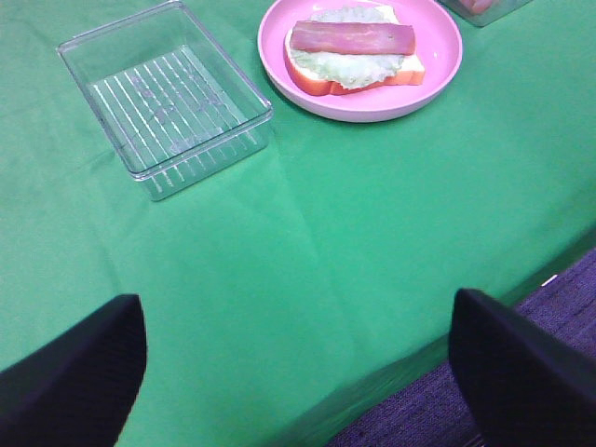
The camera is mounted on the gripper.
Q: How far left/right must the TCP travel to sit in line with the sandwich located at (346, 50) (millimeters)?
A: right by 57 millimeters
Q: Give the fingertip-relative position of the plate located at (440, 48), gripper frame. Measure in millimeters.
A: right by 159 millimeters, then up by 51 millimeters, then forward by 416 millimeters
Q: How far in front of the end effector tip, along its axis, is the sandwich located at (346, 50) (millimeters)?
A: 391 millimeters
